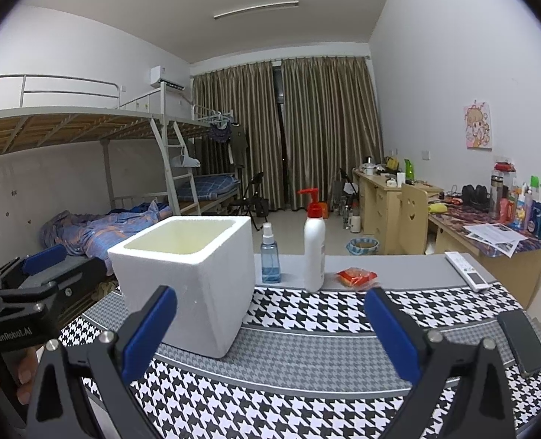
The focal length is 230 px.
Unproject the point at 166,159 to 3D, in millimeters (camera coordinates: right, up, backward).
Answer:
(-907, 529, -1800)

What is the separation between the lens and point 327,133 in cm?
357.0

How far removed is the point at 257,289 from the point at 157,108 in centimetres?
358.2

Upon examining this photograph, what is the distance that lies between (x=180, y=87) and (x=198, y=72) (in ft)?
2.389

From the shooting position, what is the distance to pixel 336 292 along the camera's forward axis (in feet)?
1.391

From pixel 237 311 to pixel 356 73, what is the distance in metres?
4.197

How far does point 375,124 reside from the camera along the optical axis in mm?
3329

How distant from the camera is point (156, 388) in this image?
0.697ft

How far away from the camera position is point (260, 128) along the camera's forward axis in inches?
148.60

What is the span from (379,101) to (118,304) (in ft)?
13.629

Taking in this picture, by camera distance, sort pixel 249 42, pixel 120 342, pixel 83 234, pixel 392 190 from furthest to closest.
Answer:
pixel 249 42 → pixel 392 190 → pixel 83 234 → pixel 120 342

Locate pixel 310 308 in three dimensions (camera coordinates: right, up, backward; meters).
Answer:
(0.073, -0.161, -0.386)

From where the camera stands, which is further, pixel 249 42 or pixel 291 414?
pixel 249 42

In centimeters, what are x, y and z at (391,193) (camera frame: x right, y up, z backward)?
(97.1, 20.9, -164.8)

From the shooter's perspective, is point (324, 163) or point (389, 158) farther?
point (324, 163)

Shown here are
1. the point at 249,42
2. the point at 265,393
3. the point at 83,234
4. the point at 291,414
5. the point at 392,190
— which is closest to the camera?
the point at 291,414

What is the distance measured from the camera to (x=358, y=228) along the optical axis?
2781mm

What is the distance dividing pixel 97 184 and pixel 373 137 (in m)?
4.085

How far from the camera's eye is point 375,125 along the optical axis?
3.329 meters

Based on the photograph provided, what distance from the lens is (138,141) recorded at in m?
2.687

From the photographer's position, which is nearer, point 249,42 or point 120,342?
point 120,342

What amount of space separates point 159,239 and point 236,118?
3908 millimetres

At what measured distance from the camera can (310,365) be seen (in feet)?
0.852
